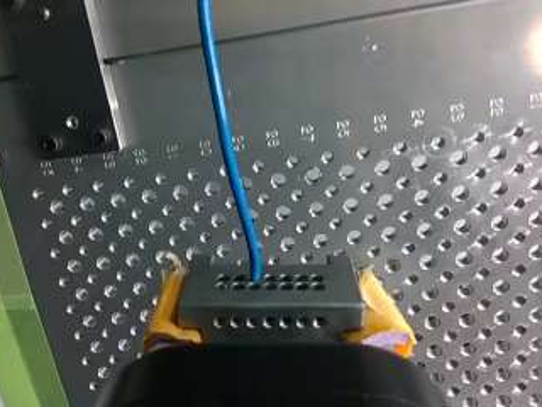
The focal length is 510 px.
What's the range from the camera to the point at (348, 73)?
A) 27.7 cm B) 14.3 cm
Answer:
A)
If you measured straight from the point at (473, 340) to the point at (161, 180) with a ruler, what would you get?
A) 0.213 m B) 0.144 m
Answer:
A)
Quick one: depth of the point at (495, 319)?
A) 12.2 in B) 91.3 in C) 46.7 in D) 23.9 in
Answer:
A)
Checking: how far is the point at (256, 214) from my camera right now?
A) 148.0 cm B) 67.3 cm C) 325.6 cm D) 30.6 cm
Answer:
D)
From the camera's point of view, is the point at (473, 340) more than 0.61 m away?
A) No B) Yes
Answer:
A)
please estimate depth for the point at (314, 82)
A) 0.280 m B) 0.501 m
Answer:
A)
